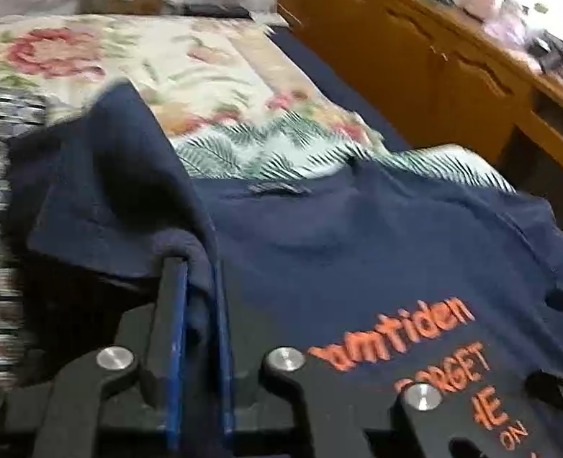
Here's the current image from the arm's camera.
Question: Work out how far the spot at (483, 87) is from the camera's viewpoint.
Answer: Depth: 1.35 m.

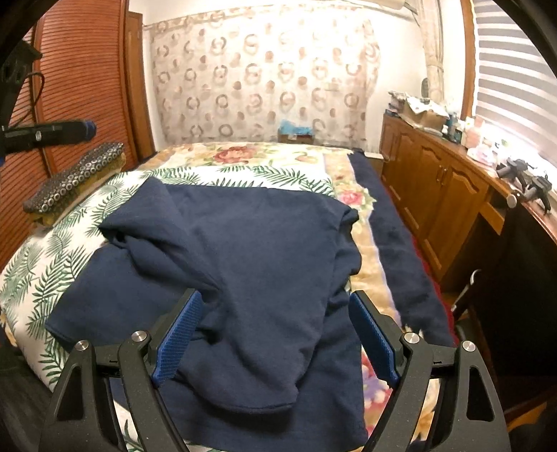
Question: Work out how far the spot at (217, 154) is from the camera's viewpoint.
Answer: Depth: 1.33 m.

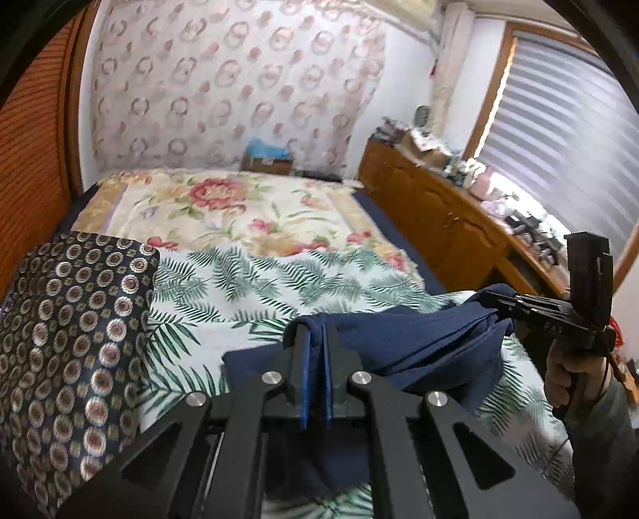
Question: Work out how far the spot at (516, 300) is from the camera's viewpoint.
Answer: Depth: 0.19 m.

